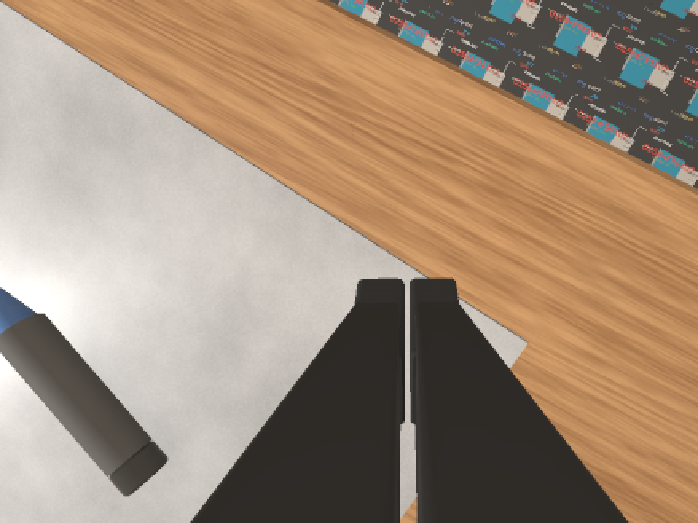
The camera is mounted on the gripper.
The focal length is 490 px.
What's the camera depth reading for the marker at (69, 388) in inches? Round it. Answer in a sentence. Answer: It's 8 inches away.
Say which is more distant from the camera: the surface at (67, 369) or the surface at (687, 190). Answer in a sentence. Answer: It would be the surface at (67, 369).
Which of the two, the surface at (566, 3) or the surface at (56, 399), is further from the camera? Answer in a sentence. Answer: It's the surface at (566, 3).
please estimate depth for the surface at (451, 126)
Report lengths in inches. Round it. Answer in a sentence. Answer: Its depth is about 6 inches.
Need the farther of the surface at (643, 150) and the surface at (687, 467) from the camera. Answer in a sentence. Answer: The surface at (643, 150) is deeper.
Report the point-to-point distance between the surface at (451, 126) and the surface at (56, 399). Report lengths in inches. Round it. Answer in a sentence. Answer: That's roughly 7 inches.
